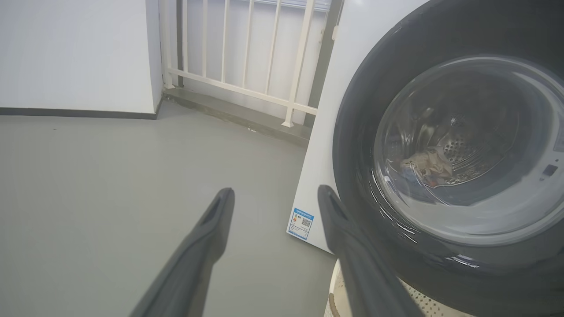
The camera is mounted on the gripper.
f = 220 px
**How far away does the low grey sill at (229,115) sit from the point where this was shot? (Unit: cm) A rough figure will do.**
Somewhere near 156 centimeters.

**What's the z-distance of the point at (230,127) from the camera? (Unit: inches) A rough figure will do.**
Close to 61 inches.

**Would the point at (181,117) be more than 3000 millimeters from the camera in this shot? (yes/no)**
No.

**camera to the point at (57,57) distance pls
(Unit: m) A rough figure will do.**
It's about 1.13 meters away.

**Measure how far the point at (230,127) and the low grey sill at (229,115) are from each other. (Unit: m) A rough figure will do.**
It comes to 0.09 meters.

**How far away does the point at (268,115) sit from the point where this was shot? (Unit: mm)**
The point at (268,115) sits about 1615 millimeters away.

